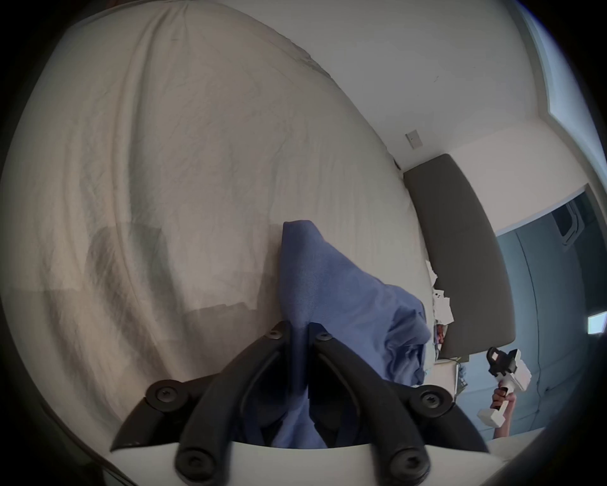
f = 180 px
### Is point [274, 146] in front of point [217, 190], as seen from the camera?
nope

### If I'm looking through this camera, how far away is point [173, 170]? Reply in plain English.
3.4in.

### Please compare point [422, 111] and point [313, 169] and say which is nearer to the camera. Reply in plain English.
Going with point [313, 169].

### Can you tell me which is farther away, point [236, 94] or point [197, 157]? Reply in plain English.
point [236, 94]

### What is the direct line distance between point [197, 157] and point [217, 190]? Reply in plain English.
Straight line: 1.1in.

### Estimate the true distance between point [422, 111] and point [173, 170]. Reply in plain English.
It's about 60.9in.

